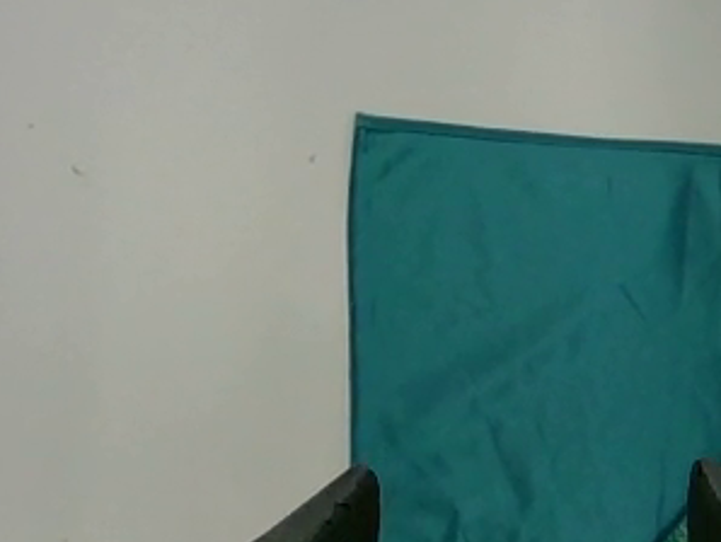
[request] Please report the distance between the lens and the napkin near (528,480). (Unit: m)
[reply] 0.531
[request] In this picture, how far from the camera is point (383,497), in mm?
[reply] 521
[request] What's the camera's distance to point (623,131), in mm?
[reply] 627
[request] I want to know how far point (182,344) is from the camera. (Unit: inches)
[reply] 21.4
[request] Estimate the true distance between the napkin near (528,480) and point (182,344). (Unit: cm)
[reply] 20.6
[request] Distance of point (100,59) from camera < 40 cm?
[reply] no
